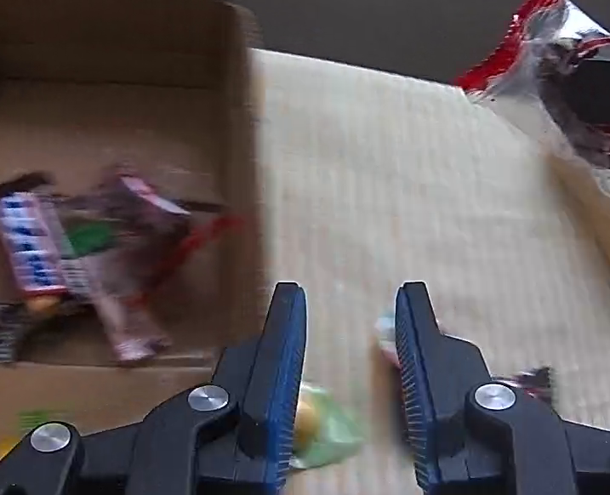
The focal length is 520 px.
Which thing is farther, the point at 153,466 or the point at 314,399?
the point at 314,399

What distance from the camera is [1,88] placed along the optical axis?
0.864ft

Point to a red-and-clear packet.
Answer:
[519,76]

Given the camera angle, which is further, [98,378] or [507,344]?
[507,344]

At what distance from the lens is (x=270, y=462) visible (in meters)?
0.079

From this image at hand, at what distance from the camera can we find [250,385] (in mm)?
92

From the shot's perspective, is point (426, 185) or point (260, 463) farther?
point (426, 185)

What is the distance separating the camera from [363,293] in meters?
0.253

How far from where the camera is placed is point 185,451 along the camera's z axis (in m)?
0.076

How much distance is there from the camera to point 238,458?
0.263 feet

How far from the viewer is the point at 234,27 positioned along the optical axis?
0.258 metres

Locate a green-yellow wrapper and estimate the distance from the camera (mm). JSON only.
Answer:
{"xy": [327, 424], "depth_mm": 222}

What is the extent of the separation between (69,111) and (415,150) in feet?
0.662

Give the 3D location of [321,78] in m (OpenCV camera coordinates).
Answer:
(0.009, -0.103, 0.306)

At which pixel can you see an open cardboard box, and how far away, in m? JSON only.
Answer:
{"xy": [106, 25], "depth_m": 0.252}

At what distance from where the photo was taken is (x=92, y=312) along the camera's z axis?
21.0 cm

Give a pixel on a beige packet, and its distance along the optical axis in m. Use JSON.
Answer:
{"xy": [600, 212], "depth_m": 0.284}

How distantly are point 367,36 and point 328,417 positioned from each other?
0.694m

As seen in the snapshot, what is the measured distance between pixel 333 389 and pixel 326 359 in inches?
0.57

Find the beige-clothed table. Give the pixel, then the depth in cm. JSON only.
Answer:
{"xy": [447, 212], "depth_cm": 28.1}

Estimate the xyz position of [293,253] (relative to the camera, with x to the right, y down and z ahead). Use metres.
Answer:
(-0.005, 0.003, 0.256)

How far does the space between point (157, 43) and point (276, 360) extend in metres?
0.226
